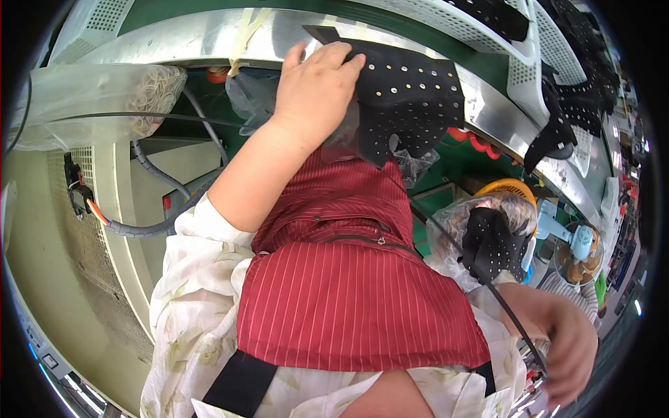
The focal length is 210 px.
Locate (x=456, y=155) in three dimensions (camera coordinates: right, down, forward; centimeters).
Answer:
(66.7, -26.6, 94.1)

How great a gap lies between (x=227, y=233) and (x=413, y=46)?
0.34 m

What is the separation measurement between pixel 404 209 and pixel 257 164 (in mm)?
399

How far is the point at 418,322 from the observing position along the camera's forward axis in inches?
6.17

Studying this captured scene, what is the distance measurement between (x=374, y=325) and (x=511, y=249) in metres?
0.50

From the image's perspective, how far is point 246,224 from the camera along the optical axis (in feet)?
0.74

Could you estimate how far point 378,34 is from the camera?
213mm

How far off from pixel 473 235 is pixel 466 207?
0.09 metres

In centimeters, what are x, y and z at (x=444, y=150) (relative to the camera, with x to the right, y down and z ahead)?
(62.0, -30.2, 99.3)

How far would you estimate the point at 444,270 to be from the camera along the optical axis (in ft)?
1.56

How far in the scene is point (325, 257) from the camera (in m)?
0.20

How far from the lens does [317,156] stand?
51.8 centimetres

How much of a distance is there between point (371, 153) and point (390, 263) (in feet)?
0.91

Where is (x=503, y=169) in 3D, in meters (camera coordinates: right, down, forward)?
(1.075, -0.232, 0.968)

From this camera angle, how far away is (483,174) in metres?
0.91

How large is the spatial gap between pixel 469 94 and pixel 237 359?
0.43m

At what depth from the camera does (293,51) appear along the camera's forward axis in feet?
0.63

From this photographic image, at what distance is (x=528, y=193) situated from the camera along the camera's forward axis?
515 millimetres
